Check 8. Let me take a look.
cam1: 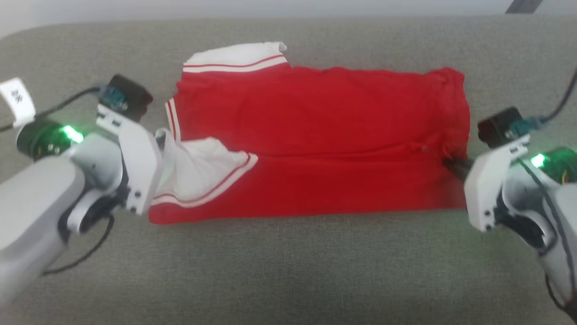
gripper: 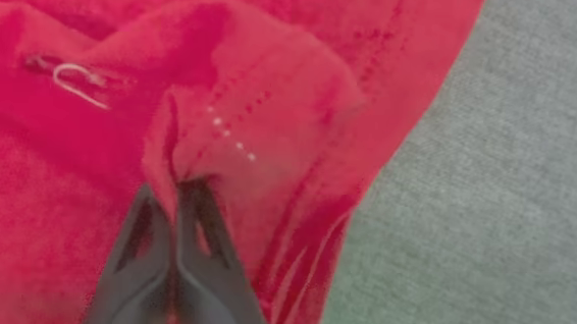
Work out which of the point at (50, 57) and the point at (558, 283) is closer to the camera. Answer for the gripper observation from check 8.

The point at (50, 57).

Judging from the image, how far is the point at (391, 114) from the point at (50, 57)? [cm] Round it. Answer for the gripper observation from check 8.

9 centimeters.

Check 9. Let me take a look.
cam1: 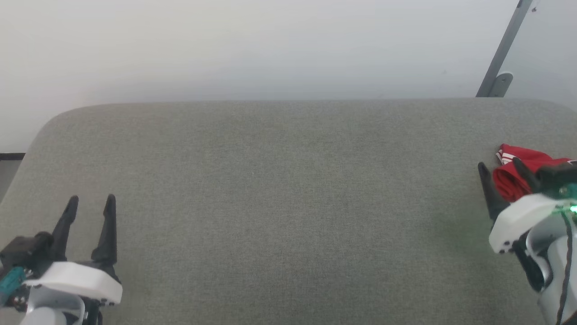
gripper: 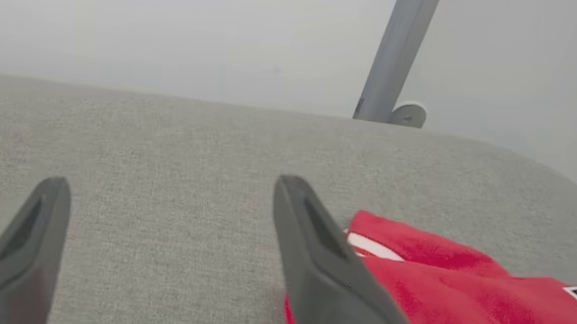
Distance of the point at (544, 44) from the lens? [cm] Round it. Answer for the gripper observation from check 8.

17 centimeters.

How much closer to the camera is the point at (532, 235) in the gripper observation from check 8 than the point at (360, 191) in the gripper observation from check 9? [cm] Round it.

20 centimeters.

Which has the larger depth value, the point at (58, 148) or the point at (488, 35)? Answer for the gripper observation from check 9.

The point at (488, 35).

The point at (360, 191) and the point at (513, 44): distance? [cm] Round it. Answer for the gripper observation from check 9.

42 centimeters.

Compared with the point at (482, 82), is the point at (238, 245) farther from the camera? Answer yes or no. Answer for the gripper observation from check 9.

No.

